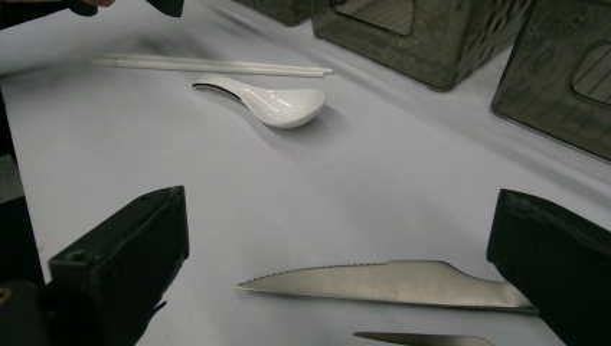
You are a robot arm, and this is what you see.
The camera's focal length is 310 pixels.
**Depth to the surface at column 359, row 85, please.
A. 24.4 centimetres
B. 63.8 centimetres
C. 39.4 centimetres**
A. 24.4 centimetres

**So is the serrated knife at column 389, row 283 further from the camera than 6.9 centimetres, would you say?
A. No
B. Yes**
B. Yes

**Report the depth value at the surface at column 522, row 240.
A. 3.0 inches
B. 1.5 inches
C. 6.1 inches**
A. 3.0 inches

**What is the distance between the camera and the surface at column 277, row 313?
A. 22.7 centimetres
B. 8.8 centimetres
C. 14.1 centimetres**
C. 14.1 centimetres

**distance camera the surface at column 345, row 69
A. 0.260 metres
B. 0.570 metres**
A. 0.260 metres

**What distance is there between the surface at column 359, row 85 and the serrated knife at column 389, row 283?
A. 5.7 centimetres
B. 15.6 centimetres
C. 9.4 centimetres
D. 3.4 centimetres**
B. 15.6 centimetres

